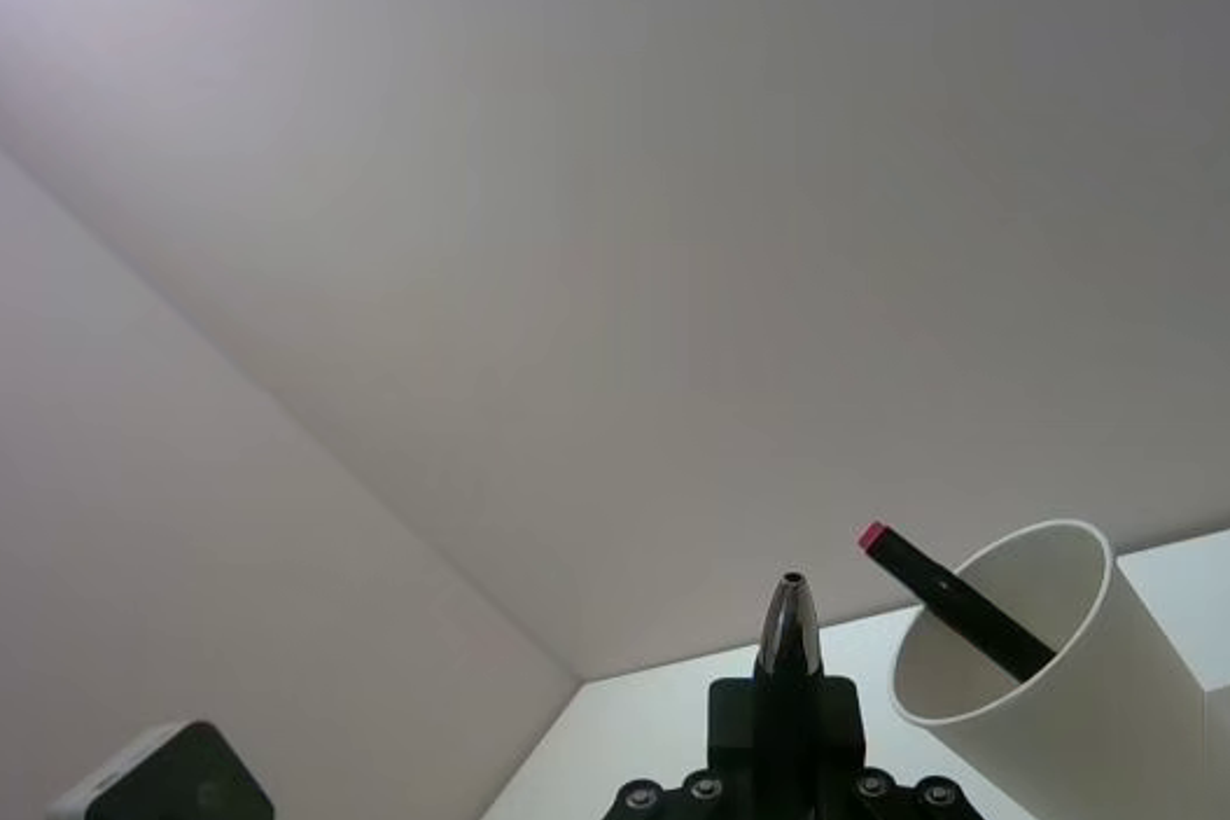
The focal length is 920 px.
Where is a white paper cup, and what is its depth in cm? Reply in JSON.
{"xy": [1105, 744], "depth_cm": 27.5}
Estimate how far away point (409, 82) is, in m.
0.52
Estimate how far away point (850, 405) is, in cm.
52.2
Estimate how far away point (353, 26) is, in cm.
51.5
